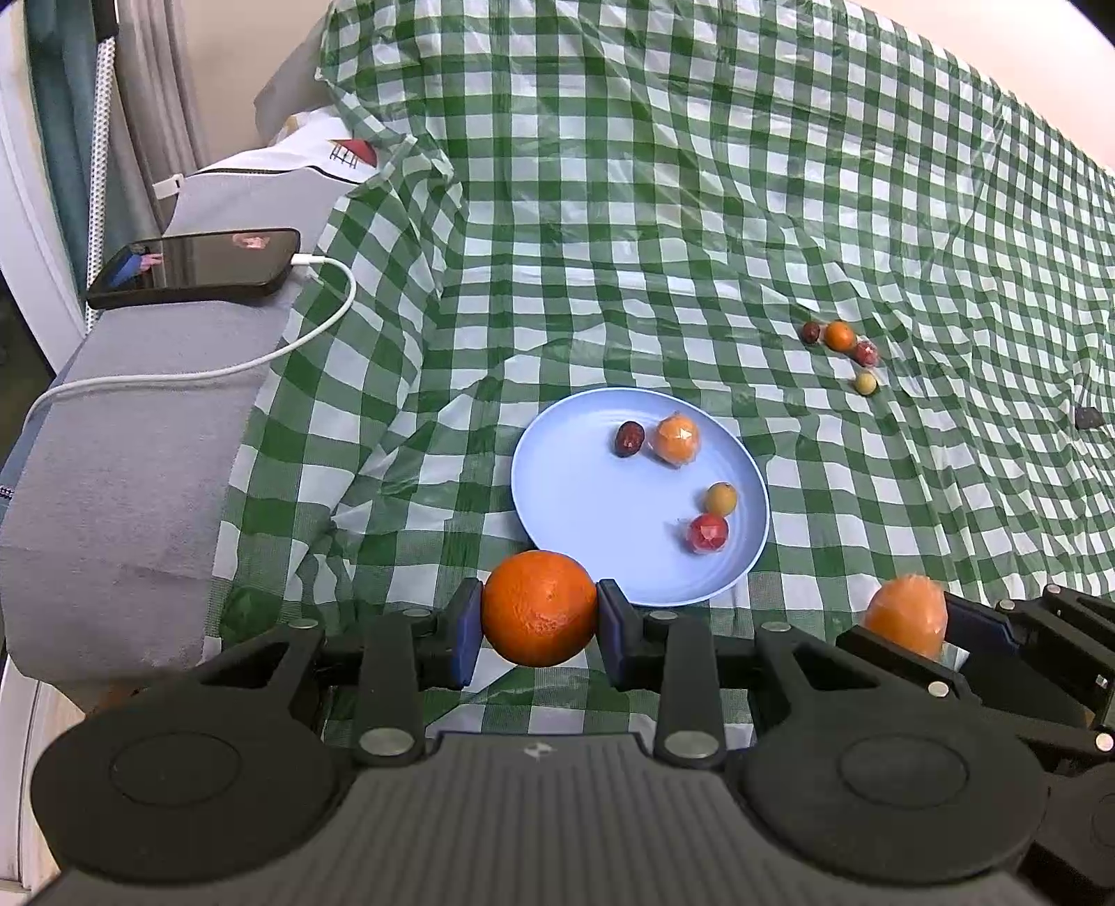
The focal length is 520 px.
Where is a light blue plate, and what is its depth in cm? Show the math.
Position in the image: (605, 511)
Edges: (529, 426), (757, 558)
Apparent size = sqrt((757 - 529)**2 + (558 - 426)**2) = 263 px
True size ~ 19.9 cm
Distance = focal length * true size / apparent size = 520 * 19.9 / 263 = 39.3 cm
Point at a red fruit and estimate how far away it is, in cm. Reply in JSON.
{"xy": [706, 533], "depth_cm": 35.2}
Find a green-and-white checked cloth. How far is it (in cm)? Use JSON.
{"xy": [633, 190], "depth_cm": 59.0}
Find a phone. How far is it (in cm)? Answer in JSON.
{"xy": [242, 265], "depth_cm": 28.3}
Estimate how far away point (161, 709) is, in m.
0.054
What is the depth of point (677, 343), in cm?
52.1
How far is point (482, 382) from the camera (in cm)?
44.8
